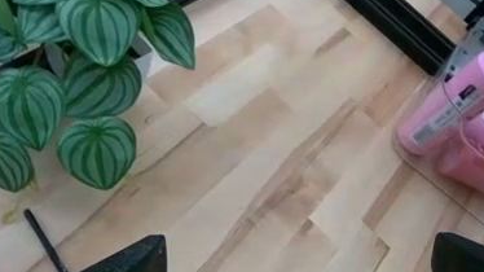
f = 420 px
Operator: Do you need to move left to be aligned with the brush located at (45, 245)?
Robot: yes
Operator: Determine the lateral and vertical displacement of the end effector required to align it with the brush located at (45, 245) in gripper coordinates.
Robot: left 18.1 centimetres and down 10.6 centimetres
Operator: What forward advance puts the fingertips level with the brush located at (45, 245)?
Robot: about 19.2 centimetres
